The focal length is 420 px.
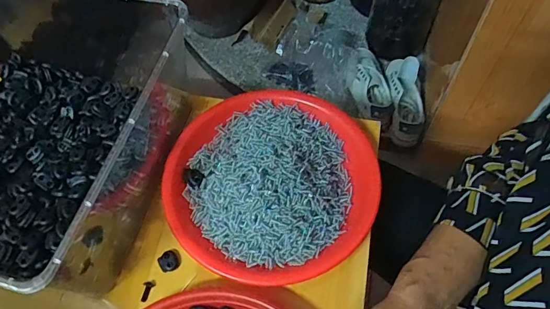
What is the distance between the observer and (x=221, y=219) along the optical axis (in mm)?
427

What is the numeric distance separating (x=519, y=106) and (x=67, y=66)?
841 mm

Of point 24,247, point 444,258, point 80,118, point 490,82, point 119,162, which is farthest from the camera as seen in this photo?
point 490,82

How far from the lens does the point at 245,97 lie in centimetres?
51.5

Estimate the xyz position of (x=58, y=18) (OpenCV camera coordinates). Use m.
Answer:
(-0.300, -0.189, 0.582)

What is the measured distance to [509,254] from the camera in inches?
11.38

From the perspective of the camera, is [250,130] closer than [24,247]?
No

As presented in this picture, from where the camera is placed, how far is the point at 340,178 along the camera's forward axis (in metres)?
0.472

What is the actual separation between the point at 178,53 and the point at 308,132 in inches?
33.07

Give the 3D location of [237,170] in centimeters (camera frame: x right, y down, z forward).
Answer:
(-4.0, 1.7, 44.3)

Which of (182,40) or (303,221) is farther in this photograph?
(182,40)

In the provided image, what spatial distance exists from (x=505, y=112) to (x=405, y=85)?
254 millimetres

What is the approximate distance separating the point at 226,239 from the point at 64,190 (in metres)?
0.180

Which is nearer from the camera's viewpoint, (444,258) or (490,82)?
(444,258)

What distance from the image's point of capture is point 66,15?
22.90 inches

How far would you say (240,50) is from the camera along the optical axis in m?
1.182

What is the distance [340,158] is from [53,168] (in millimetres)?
316

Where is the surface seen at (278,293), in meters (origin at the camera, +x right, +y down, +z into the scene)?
(0.003, 0.137, 0.415)

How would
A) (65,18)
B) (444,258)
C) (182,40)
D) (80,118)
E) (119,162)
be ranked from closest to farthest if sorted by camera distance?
(444,258) → (119,162) → (80,118) → (65,18) → (182,40)

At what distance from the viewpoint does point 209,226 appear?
0.434 meters

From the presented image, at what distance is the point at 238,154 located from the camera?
467mm

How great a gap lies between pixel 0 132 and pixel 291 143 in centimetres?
34.8

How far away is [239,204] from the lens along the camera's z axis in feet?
1.368
